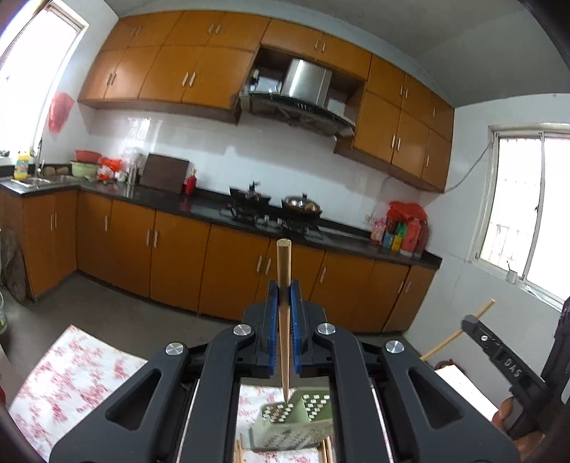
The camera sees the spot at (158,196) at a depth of 137.4 cm.
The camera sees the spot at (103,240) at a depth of 114.9 cm.
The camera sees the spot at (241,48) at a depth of 117.4 cm.
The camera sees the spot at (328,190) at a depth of 188.7 cm.
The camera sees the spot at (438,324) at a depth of 141.0 cm.
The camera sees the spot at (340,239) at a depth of 165.3 cm.
